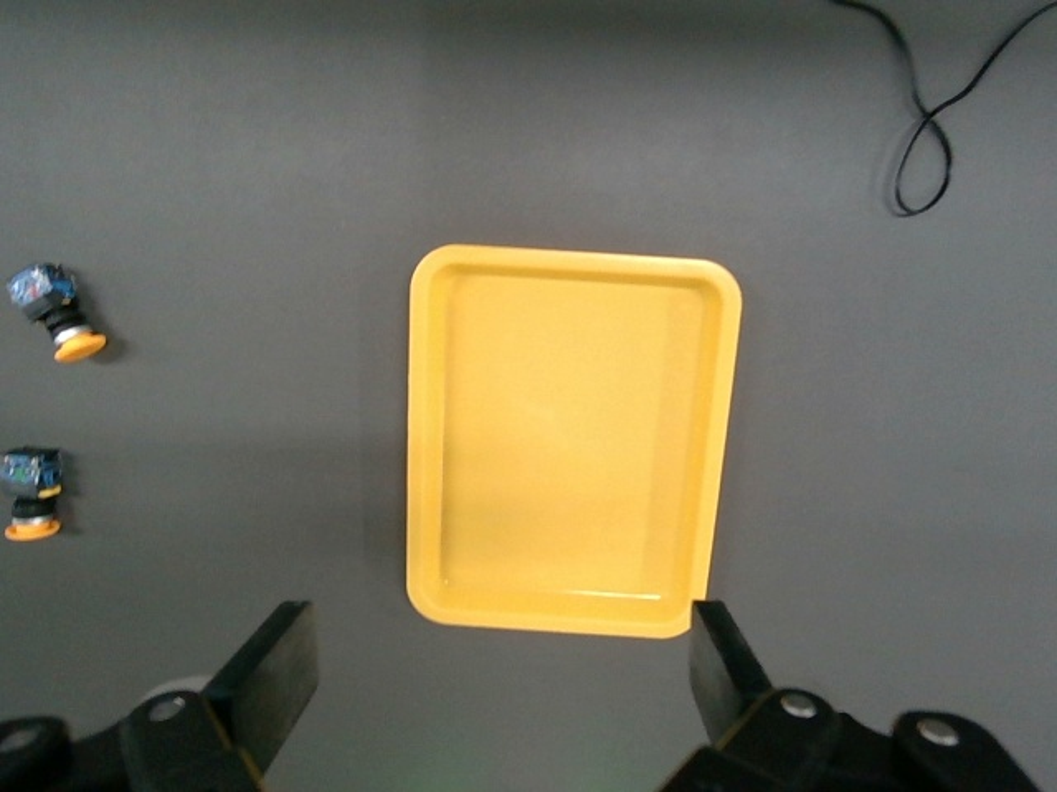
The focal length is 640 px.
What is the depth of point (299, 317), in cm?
55.2
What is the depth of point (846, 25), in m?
0.49
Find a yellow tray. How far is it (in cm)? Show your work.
Location: (570, 378)
Opposite edges: (556, 629), (578, 252)
Apparent span = sqrt((578 - 556)^2 + (629 - 252)^2) = 378 px
Real span: about 33.6 cm
Distance from the camera = focal length * real span / apparent span = 640 * 33.6 / 378 = 56.9 cm
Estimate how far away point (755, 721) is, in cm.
10.4
